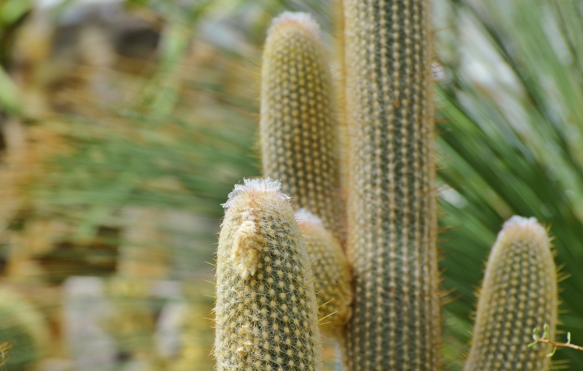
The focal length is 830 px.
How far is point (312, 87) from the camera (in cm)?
60.1
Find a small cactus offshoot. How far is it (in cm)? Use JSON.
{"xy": [327, 274], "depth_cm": 55.4}
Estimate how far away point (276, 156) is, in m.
0.60
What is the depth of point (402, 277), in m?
0.57
